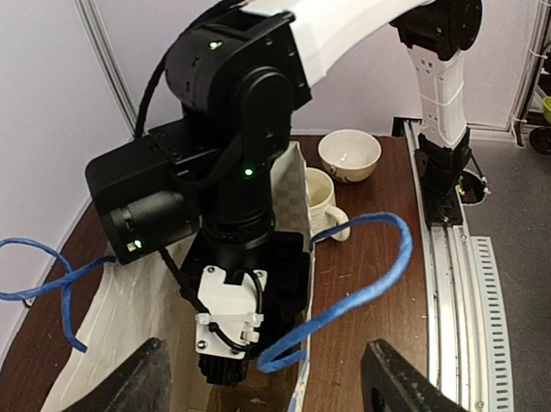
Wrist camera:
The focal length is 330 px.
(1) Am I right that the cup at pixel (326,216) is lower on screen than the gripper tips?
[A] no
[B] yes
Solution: [A]
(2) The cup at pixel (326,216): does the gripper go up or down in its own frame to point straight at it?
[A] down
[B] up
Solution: [A]
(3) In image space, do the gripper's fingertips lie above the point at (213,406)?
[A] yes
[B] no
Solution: [A]
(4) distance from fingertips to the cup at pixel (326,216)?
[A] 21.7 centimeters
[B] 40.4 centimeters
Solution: [B]
